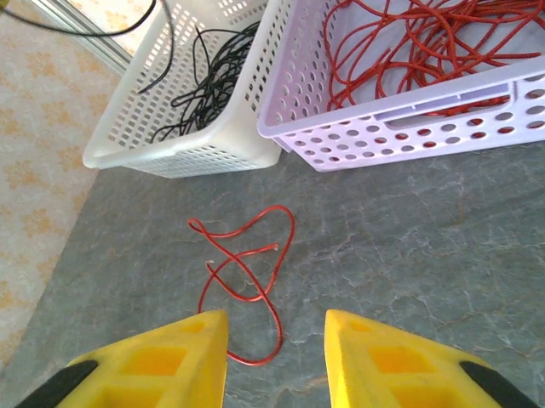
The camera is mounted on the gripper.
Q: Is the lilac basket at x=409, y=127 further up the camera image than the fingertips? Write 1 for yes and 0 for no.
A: 1.
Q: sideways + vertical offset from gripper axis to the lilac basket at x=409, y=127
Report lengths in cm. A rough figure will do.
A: 9 cm to the right; 2 cm up.
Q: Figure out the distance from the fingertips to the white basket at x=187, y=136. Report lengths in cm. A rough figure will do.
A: 21 cm.
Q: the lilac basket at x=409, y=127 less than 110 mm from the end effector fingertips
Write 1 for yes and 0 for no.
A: 0
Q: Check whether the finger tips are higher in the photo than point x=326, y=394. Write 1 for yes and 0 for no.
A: 1.
